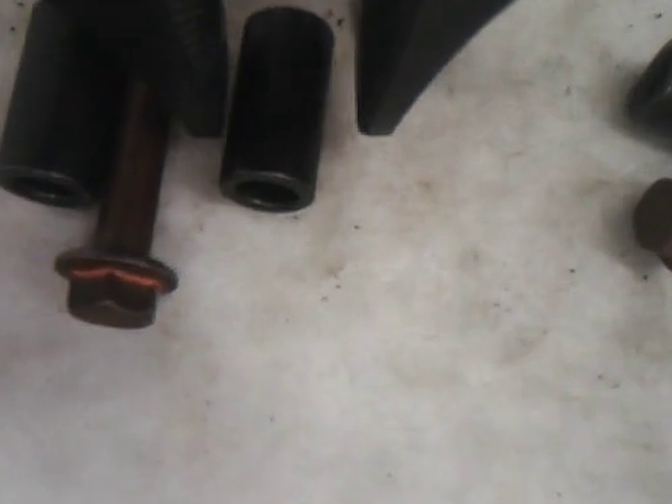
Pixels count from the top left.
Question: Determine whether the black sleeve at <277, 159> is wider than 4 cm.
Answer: no

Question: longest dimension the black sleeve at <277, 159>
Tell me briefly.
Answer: Around 3.7 cm, longest side.

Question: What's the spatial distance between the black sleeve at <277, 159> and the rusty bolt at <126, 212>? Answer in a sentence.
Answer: It's about 2.8 cm.

